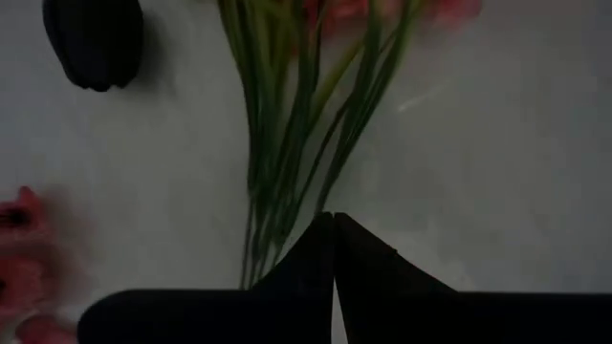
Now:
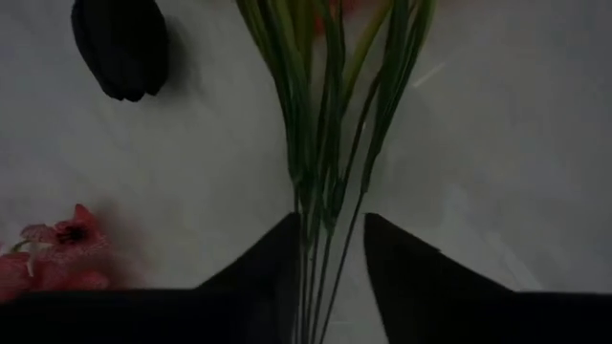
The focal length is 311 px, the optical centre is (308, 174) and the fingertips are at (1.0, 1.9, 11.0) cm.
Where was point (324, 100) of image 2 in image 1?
[290, 123]
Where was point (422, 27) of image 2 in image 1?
[391, 65]
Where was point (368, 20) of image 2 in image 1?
[342, 52]
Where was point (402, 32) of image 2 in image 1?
[371, 67]
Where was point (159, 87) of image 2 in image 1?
[127, 81]
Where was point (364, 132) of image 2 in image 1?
[325, 155]
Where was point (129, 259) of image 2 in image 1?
[71, 249]
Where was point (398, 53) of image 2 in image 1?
[365, 85]
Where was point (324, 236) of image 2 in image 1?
[273, 251]
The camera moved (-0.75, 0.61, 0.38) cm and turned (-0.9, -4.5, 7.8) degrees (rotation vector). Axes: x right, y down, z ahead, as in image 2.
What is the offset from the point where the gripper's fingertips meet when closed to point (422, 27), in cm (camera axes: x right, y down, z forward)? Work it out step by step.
In image 1: (391, 65)
Lens distortion: small
Corrected for the turn = (391, 65) rotated by (0.9, 4.5, -7.8) degrees = (402, 45)
Shift in x = 402 - 422 = -20 px
Pixels from centre = 402 - 308 = 94 px
Depth = (focal length × move right - pixels from centre × move ahead) / shift = (311 × (-0.75) - 94 × 0.38) / (-20) = (-233.25 - 35.72) / (-20) = -268.97 / (-20) = 13.4 cm
Right of the camera = (x - centre x) × depth / focal length = (422 - 308) × 13.4 / 311 = 4.9 cm
Down from the camera = (y - centre y) × depth / focal length = (27 - 174) × 13.4 / 311 = -6.3 cm
Offset = (right, down, depth) - fingertips = (4.9, -6.3, 13.4) - (1.0, 1.9, 11.0) = (3.9, -8.2, 2.4) cm
Would the fingertips close on that exact spot? no
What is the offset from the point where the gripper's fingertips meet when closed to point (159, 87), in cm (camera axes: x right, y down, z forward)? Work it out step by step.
In image 1: (127, 81)
Lens distortion: small
Corrected for the turn = (127, 81) rotated by (0.9, 4.5, -7.8) degrees = (147, 103)
Shift in y = 103 - 87 = 16 px
Pixels from centre = 103 - 174 = -71 px
Depth = (focal length × move down - pixels from centre × move ahead) / shift = (311 × 0.61 - (-71) × 0.38) / 16 = (189.71 - (-26.98)) / 16 = 216.69 / 16 = 13.5 cm
Right of the camera = (x - centre x) × depth / focal length = (159 - 308) × 13.5 / 311 = -6.5 cm
Down from the camera = (y - centre y) × depth / focal length = (87 - 174) × 13.5 / 311 = -3.8 cm
Offset = (right, down, depth) - fingertips = (-6.5, -3.8, 13.5) - (1.0, 1.9, 11.0) = (-7.5, -5.7, 2.5) cm
Would the fingertips close on that exact spot? no
